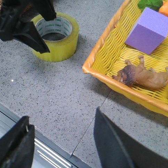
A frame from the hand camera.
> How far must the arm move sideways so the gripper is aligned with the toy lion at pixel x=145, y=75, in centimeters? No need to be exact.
right 15
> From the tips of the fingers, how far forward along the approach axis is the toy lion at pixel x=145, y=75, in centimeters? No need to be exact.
20
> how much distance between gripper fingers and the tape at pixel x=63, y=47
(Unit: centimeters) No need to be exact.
25
